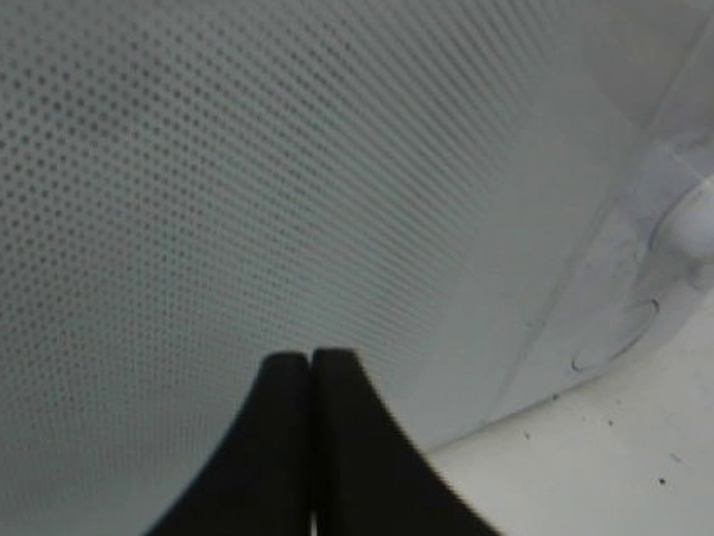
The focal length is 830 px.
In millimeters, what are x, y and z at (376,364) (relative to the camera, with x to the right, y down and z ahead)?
(5, 26, 222)

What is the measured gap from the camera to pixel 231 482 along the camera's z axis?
84 mm

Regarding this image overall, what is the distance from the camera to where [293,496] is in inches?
3.29

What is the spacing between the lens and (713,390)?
349 millimetres

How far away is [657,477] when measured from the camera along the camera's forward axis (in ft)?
1.04

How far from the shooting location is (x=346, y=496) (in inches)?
3.31

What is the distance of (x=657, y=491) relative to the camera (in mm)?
312

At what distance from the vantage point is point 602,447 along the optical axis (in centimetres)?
32.0

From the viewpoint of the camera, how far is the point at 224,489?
8.3 centimetres

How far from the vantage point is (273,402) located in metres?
0.10
